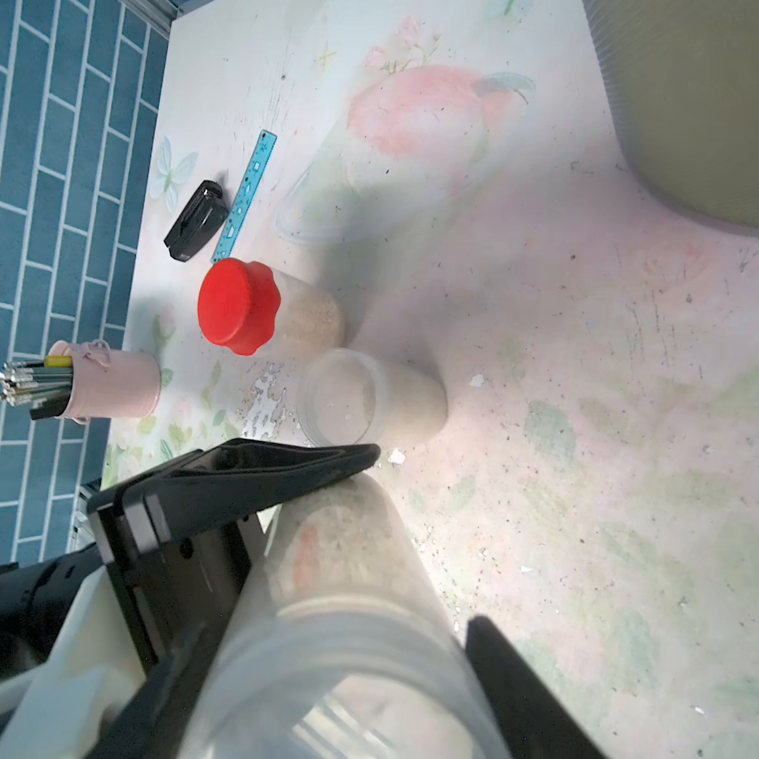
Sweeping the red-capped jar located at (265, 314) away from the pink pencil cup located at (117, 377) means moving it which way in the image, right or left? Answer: right
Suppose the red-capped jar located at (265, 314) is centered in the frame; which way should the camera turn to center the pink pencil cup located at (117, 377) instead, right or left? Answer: left
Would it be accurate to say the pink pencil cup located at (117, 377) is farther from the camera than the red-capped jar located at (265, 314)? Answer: yes
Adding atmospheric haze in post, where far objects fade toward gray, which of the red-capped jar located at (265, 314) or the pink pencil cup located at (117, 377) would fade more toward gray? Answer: the pink pencil cup
